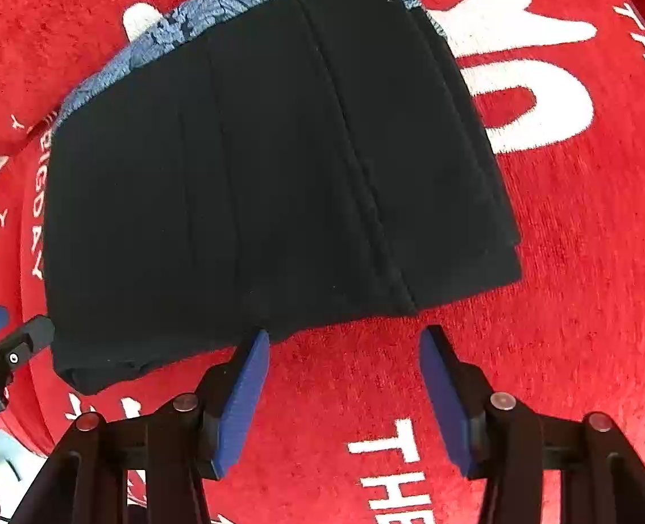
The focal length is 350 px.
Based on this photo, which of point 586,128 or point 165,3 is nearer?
point 586,128

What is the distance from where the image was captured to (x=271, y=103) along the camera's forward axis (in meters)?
0.140

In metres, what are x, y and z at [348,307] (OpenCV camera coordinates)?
(0.009, 0.017, 0.130)

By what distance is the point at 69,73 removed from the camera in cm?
23.3

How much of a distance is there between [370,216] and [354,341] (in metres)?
0.084

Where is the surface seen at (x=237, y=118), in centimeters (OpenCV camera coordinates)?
(-3.9, -6.4, 14.5)

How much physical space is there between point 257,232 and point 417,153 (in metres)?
0.071

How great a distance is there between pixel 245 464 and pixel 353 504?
8.0 centimetres

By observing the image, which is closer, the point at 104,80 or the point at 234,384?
the point at 234,384

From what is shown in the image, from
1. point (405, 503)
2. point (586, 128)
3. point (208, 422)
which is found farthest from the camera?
point (405, 503)

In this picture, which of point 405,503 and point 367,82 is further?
point 405,503

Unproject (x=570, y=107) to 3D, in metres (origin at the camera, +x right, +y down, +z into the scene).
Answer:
(0.143, -0.089, 0.150)

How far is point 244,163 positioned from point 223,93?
39 mm

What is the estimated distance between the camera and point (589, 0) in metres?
0.145

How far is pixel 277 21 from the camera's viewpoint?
0.136m

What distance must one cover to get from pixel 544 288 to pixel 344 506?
0.616ft

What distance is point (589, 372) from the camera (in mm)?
146

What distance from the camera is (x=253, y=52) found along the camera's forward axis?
0.141 meters

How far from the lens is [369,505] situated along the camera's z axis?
191 mm

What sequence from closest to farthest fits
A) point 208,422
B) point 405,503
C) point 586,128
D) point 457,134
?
point 208,422 → point 457,134 → point 586,128 → point 405,503

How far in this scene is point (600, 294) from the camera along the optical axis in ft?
0.471

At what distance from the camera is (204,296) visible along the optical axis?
146 millimetres

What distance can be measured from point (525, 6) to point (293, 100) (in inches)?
7.16
